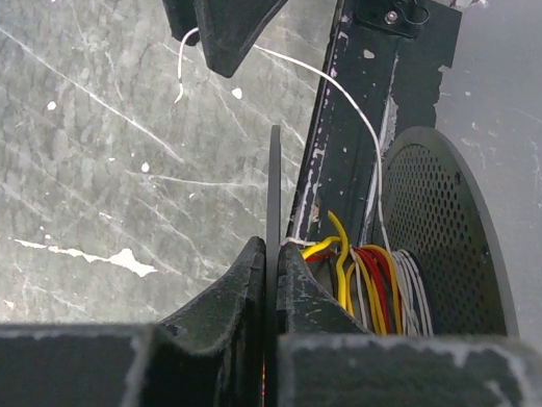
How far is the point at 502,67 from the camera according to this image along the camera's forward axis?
45.6cm

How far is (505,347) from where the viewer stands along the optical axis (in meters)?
0.033

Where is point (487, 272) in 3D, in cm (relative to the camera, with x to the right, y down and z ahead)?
(6.5, 2.1, 13.2)

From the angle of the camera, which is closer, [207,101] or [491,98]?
[207,101]

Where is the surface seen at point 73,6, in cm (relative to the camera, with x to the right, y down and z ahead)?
(-17.6, -17.6, 40.6)

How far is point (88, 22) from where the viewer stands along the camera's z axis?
15.99 inches

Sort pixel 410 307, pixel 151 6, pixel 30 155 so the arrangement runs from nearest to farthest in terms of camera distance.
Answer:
1. pixel 410 307
2. pixel 30 155
3. pixel 151 6

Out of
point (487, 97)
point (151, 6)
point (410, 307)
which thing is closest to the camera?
point (410, 307)

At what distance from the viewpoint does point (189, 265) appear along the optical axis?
39.3cm

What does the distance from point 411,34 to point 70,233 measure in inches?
14.53

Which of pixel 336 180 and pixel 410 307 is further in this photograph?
pixel 336 180

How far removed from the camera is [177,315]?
0.086 meters

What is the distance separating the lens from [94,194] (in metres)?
0.390

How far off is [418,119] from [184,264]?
0.261 metres

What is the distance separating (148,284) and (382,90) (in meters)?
0.283

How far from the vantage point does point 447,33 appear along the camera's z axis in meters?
0.450

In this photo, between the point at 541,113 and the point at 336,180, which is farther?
the point at 541,113

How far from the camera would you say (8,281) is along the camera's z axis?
373 mm

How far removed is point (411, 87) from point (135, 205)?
28.4 cm

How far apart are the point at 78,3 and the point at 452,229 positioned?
0.394 meters

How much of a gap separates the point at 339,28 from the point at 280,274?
384 mm

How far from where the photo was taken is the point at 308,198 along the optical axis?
1.356 feet

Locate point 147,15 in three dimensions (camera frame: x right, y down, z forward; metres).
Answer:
(-0.113, -0.173, 0.414)
